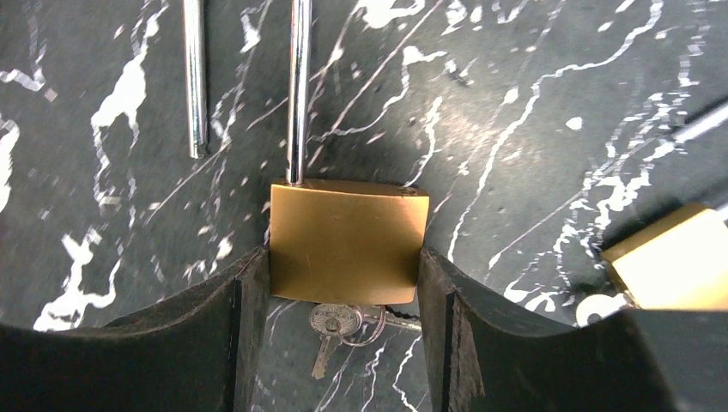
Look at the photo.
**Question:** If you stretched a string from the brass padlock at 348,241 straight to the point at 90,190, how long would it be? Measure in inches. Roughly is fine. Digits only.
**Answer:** 4

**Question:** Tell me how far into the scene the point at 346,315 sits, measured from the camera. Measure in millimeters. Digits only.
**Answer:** 163

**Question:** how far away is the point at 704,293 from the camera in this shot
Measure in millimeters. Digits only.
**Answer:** 139

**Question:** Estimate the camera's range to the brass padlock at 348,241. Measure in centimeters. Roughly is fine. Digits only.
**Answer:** 14

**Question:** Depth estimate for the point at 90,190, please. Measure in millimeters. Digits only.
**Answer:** 148

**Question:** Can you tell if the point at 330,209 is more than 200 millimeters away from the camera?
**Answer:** No

